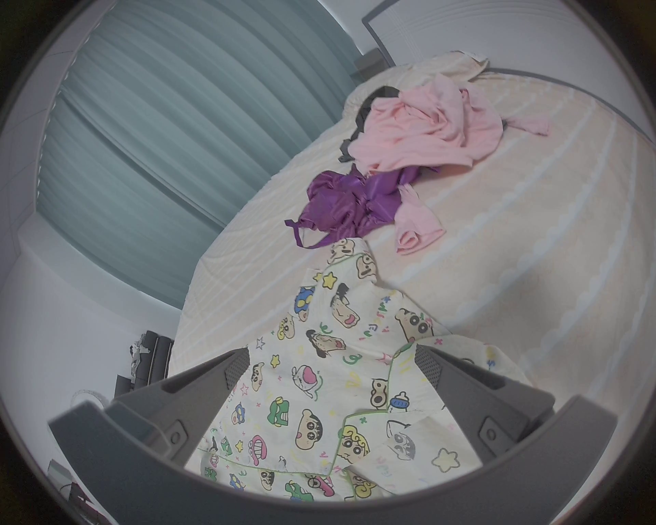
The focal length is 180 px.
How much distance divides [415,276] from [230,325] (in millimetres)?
451

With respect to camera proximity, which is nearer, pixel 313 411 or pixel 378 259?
pixel 313 411

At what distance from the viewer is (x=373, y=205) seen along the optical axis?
25.3 centimetres

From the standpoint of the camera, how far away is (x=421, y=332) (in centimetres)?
16.0

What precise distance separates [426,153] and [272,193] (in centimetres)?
70.8

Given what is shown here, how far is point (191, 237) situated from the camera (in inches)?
54.16

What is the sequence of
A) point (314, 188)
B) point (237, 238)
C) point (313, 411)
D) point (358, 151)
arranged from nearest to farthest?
point (313, 411) → point (358, 151) → point (314, 188) → point (237, 238)

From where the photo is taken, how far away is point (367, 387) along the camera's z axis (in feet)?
0.525

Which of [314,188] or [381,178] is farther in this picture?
[314,188]

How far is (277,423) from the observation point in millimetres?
196

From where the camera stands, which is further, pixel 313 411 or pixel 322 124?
pixel 322 124

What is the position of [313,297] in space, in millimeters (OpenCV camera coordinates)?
(-20, 51, 257)

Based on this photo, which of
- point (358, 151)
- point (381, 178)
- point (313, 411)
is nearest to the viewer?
point (313, 411)

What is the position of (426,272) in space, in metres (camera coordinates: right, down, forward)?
(0.120, 0.012, 0.198)

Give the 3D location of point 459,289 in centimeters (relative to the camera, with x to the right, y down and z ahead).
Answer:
(14.3, 2.9, 16.5)

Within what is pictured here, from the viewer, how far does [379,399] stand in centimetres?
14.7

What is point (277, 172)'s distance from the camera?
1231 mm

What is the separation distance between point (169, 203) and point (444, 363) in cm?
180.4

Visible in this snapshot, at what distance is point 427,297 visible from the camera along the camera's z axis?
183mm

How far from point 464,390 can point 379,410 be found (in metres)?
0.138

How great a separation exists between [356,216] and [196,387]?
271mm

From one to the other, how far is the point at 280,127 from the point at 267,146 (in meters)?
0.165

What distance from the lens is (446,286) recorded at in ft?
0.575
